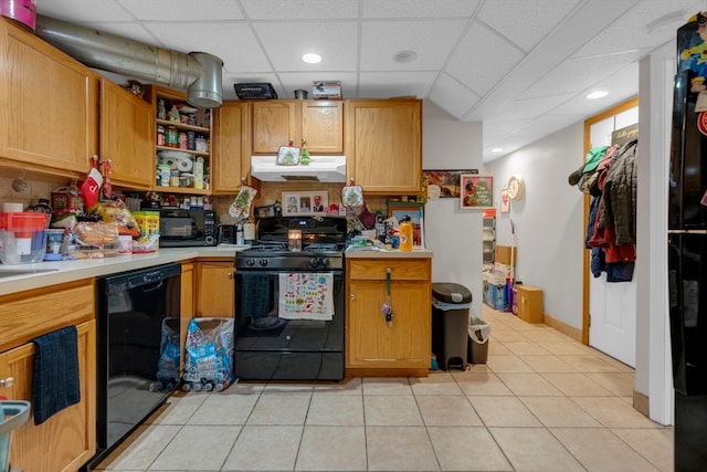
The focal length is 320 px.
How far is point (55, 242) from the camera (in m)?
1.687
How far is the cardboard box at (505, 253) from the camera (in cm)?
461.3
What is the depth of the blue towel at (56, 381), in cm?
120.5
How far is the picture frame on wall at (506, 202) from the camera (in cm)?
471.5
